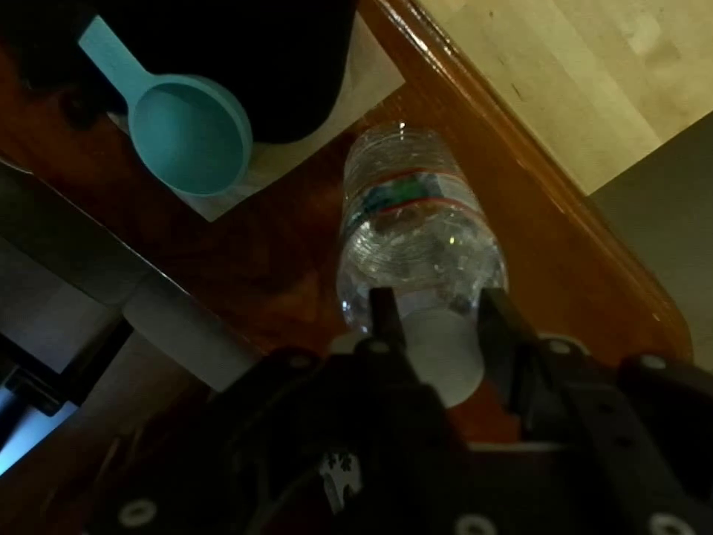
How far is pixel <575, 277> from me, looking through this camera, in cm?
around 38.7 cm
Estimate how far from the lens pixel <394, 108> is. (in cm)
around 33.2 cm
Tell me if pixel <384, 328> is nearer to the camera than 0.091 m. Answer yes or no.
no
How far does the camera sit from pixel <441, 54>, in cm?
around 31.8 cm
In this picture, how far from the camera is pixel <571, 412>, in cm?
around 9.8 cm
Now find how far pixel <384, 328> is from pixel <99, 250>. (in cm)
around 114.5 cm
